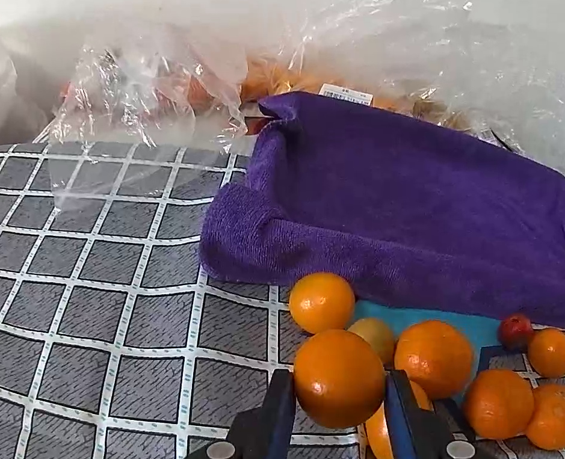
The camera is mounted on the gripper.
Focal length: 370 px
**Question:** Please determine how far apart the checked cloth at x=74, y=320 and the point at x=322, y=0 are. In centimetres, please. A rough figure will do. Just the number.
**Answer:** 43

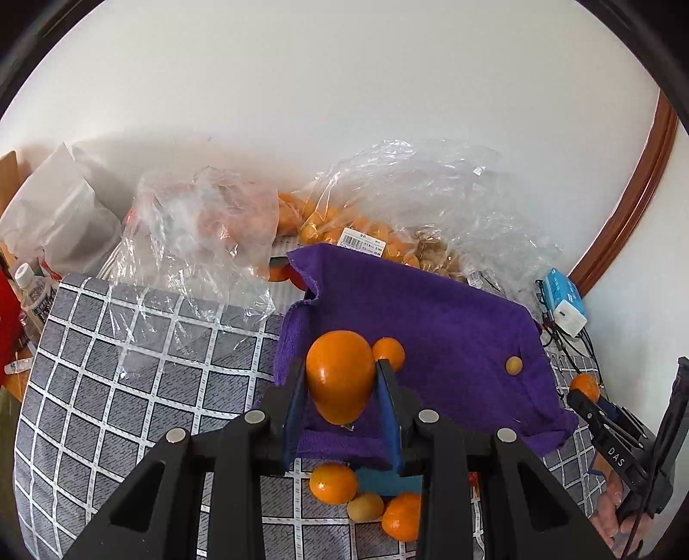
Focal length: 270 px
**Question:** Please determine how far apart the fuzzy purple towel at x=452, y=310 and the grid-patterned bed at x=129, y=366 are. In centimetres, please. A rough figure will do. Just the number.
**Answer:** 37

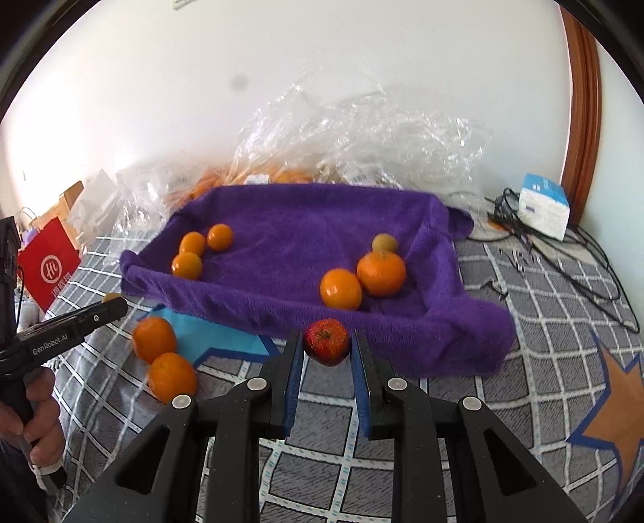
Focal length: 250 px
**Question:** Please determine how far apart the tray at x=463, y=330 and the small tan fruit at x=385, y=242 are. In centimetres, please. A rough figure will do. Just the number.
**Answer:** 12

